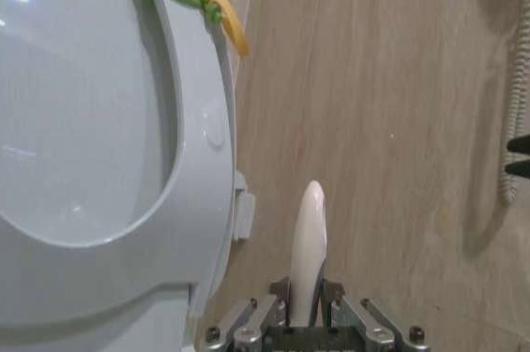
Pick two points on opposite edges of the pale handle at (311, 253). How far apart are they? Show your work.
True span ≈ 2.2 cm
Edge pixels: (292, 252), (326, 255)
Span in the image = √((326 - 292)² + (255 - 252)²) = 34 px
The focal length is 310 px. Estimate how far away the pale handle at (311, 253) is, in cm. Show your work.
Distance = focal length · true span / span in the image = 310 · 2.2 / 34 = 20.1 cm
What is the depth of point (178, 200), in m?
0.37
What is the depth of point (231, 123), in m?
0.45
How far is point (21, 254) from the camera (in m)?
0.26
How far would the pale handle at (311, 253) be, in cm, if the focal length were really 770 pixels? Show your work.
Distance = focal length · true span / span in the image = 770 · 2.2 / 34 = 49.8 cm
